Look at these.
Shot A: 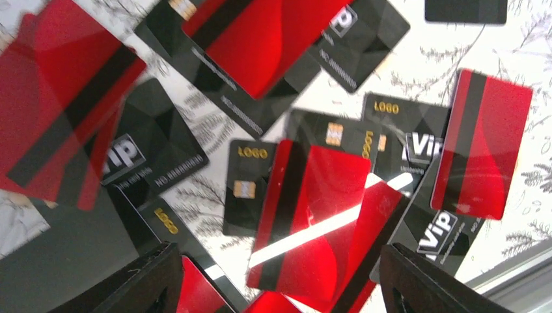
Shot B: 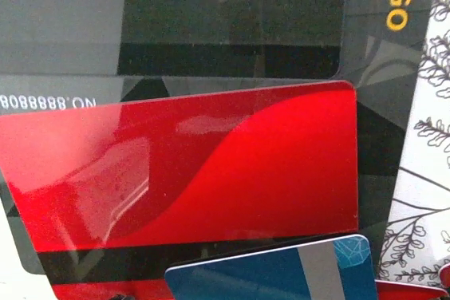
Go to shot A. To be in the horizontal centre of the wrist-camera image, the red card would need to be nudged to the left.
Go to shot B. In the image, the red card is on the left.
